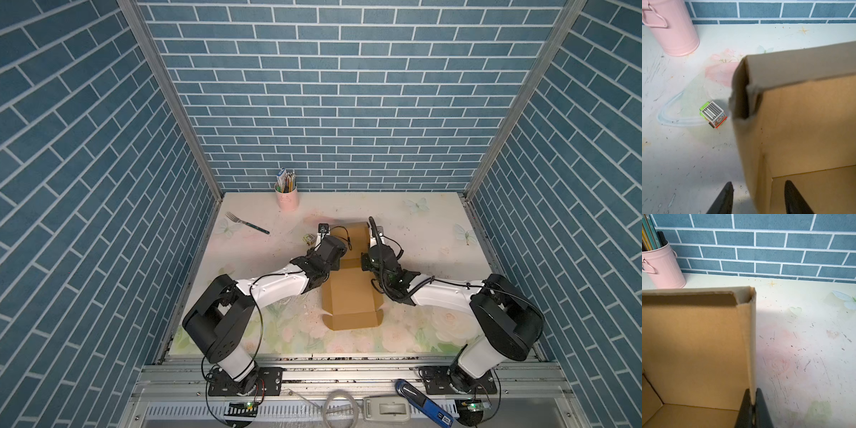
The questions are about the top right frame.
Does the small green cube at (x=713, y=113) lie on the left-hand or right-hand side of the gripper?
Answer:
Hmm, left.
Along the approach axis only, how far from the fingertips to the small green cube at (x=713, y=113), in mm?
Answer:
119 mm along the approach axis.
